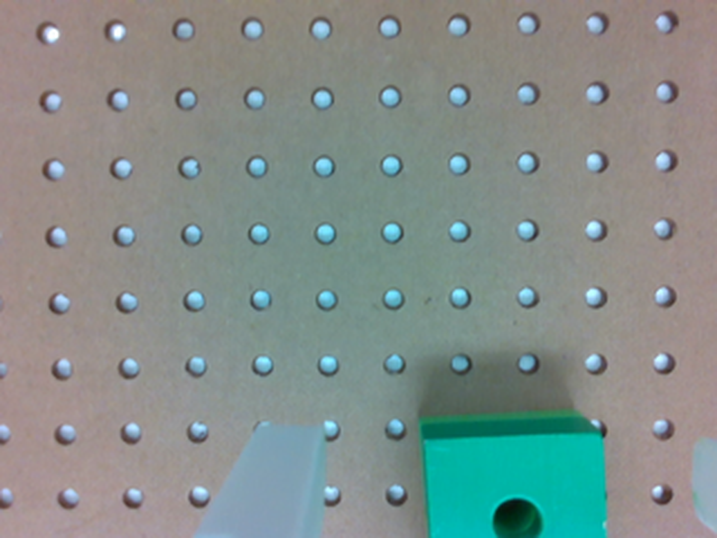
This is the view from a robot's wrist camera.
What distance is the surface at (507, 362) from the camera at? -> About 26.2 cm.
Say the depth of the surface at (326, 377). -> Somewhere near 26.3 cm.
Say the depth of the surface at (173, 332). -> Close to 26.3 cm.
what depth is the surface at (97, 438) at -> Roughly 26.6 cm.
